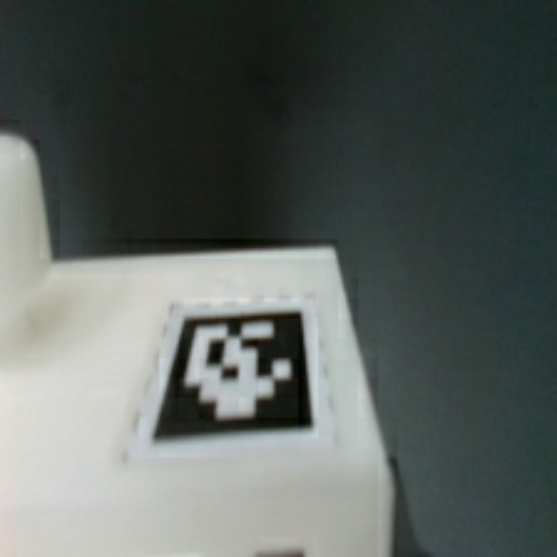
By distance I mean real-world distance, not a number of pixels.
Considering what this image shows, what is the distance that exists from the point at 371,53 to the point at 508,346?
81 millimetres

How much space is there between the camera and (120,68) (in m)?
0.121

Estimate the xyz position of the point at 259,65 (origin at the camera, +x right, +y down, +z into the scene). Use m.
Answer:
(-0.007, -0.036, 0.122)

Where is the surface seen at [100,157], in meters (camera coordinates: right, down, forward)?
(-0.059, -0.021, 0.127)

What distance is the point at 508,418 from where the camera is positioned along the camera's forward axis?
15.2 cm

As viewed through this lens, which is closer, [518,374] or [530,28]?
[530,28]

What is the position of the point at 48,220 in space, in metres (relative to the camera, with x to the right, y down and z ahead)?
(-0.078, -0.010, 0.131)

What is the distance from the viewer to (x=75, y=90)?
12.2 centimetres

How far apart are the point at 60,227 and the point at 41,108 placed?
0.022 meters

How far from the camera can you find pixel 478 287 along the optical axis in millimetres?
140

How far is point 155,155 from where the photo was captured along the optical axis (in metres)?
0.127

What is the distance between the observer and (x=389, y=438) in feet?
0.499

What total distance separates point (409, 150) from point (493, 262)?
3.9cm

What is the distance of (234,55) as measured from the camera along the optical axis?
0.121 meters

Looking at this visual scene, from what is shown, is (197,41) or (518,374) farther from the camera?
(518,374)

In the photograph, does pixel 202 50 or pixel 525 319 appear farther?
pixel 525 319

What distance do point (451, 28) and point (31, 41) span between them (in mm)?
128

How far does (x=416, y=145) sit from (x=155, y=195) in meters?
0.086

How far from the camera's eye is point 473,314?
0.465 feet

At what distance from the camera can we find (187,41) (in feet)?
0.393
